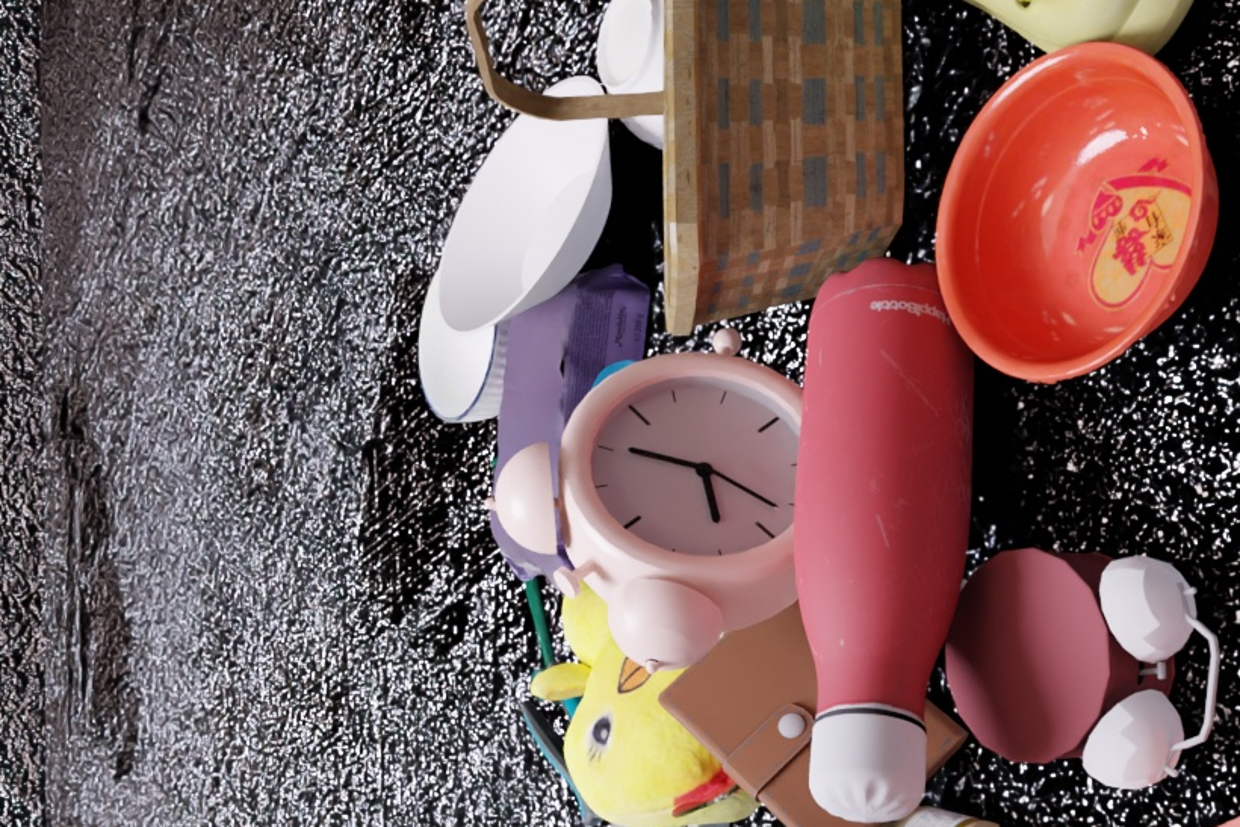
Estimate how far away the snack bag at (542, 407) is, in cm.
87.6
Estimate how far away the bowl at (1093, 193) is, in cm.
54.7
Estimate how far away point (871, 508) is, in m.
0.533
